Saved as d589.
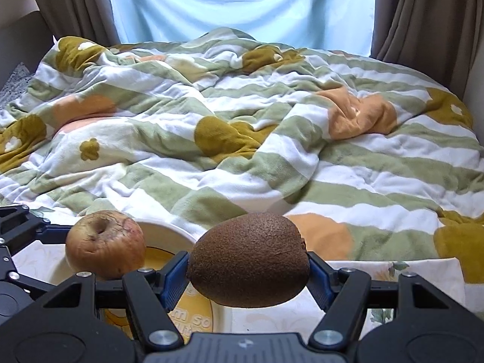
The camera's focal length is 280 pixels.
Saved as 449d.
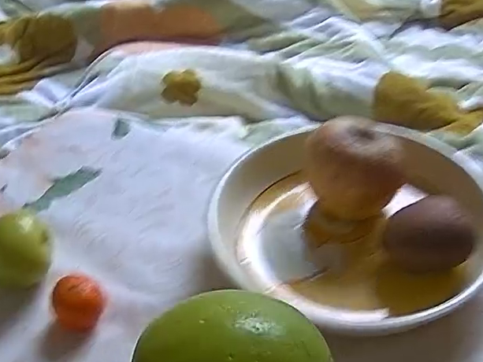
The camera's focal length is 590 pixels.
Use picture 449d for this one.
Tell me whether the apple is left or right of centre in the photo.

right

